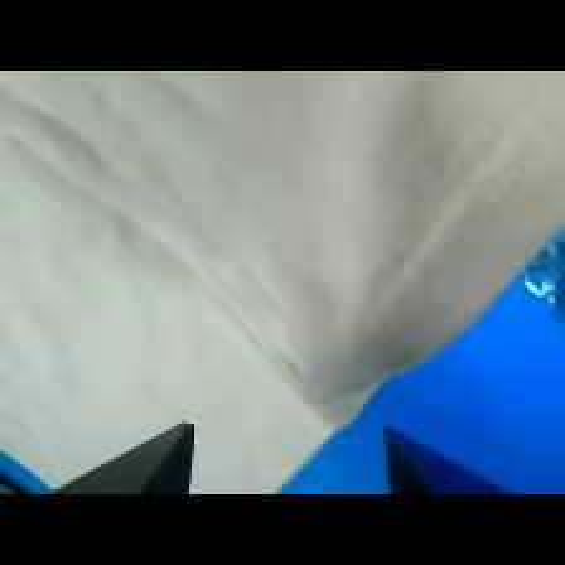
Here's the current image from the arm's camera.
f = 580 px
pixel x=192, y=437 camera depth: 6.3 inches
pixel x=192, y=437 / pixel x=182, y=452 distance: 0.5 inches
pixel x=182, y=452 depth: 5.9 inches
